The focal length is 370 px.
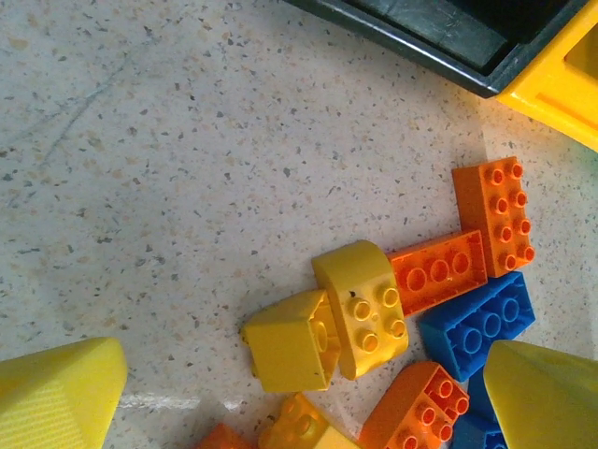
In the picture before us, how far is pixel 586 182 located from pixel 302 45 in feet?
0.773

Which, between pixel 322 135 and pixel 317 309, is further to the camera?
pixel 322 135

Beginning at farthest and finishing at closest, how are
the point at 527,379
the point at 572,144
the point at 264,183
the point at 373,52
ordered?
the point at 572,144 > the point at 373,52 > the point at 264,183 > the point at 527,379

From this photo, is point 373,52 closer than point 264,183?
No

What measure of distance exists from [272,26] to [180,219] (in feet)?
0.316

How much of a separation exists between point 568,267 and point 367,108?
0.642 feet

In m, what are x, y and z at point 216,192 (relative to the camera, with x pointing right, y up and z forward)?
(-0.035, 0.014, 0.156)

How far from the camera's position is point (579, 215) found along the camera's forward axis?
0.859 feet

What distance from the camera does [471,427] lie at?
0.662 ft

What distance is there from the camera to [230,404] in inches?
6.32

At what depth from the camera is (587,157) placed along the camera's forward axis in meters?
0.264

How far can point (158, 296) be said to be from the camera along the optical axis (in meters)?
0.148

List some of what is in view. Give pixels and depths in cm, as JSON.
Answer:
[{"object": "blue brick", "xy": [476, 323], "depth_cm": 19.3}]

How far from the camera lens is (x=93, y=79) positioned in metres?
0.137

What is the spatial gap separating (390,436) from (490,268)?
0.340 feet

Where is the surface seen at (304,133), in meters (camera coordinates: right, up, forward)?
(0.002, 0.043, 0.172)

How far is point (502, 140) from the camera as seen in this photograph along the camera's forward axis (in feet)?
0.746

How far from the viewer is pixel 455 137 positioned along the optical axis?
211 millimetres
